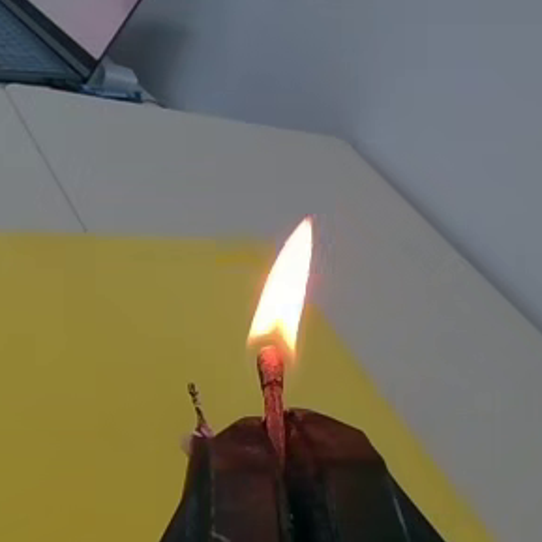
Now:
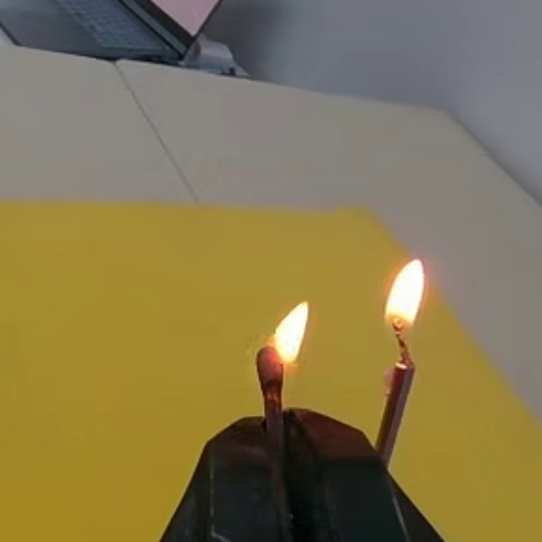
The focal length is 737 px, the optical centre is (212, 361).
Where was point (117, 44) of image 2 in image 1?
[18, 66]
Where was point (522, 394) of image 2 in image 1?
[411, 419]
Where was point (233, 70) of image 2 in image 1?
[138, 94]
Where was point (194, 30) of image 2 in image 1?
[97, 54]
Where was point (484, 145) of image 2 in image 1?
[381, 170]
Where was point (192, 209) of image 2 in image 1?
[76, 239]
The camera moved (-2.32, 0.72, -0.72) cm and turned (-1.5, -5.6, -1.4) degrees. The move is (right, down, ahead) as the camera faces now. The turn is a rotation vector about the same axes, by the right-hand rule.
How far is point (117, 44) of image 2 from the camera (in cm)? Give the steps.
Match in image 1: (18, 66)
Lens distortion: small
Without the rotation = (18, 66) rotated by (1.5, 5.6, 1.4) degrees = (99, 46)
Shift in x = 99 - 117 = -18 px
Pixels from centre = 99 - 212 = -113 px
Depth = (focal length · move right - pixels from centre · move ahead) / shift = (737 · (-2.32) - (-113) · (-0.72)) / (-18) = (-1709.84 - 81.36) / (-18) = -1791.2 / (-18) = 99.5 cm
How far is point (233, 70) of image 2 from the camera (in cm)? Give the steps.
Match in image 1: (138, 94)
Lens distortion: small
Without the rotation = (138, 94) rotated by (1.5, 5.6, 1.4) degrees = (217, 72)
Shift in x = 217 - 233 = -16 px
Pixels from centre = 217 - 212 = 5 px
Depth = (focal length · move right - pixels from centre · move ahead) / shift = (737 · (-2.32) - 5 · (-0.72)) / (-16) = (-1709.84 - (-3.6)) / (-16) = -1706.24 / (-16) = 106.6 cm
